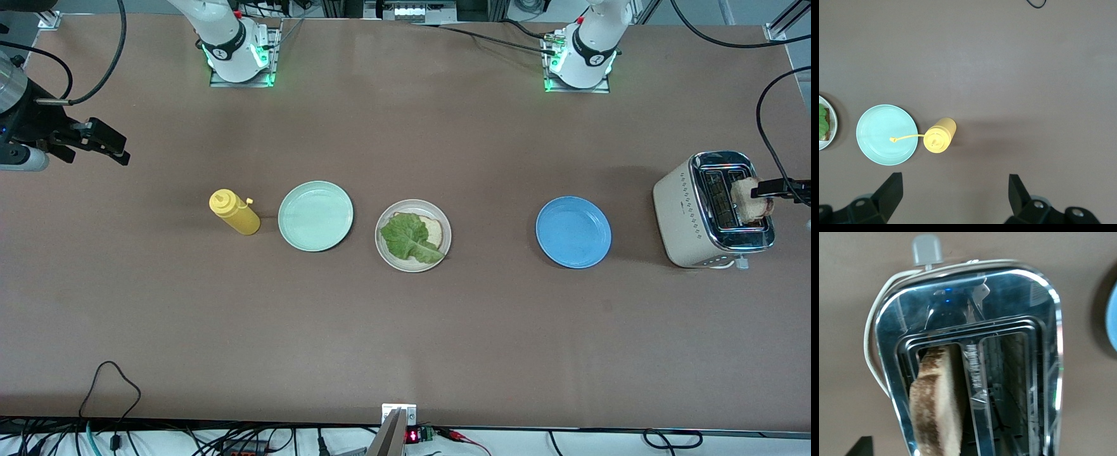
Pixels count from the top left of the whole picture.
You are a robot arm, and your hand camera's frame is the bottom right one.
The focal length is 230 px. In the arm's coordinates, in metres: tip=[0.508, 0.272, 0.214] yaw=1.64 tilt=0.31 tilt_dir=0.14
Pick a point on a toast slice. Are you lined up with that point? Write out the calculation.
Toast slice: at (937, 412)
Going straight down, the gripper lands at: (938, 441)
Gap right in the picture ≈ -0.001 m
Gap up in the picture ≈ 0.020 m
Picture right, in the arm's axes = (cos(yaw), sin(yaw)) = (cos(1.64), sin(1.64)) = (-0.069, 0.998)
Picture up, in the arm's axes = (-sin(yaw), cos(yaw)) = (-0.998, -0.069)
Move = gap right × picture right + gap up × picture up = -0.001 × (-0.069, 0.998) + 0.020 × (-0.998, -0.069) = (-0.020, -0.002) m
Goal = tip + move = (0.508, 0.272) + (-0.020, -0.002) = (0.488, 0.270) m
Length of the move = √((-0.020)² + (-0.002)²) = 0.02010 m
Lined up (within 0.02 m)? 0.02010 ≥ 0.02, so no
